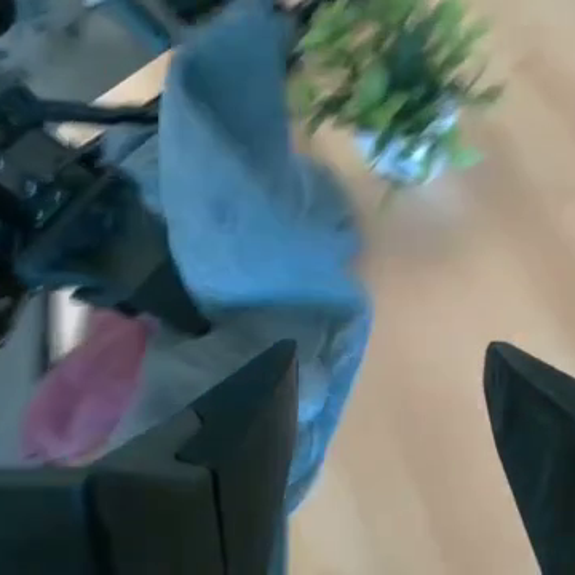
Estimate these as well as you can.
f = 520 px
The fingertips would draw level with the plant @ 396,80 after a forward move of 12.9 inches.
Per the wrist feed, pointing the jaws at the plant @ 396,80 needs a move up.
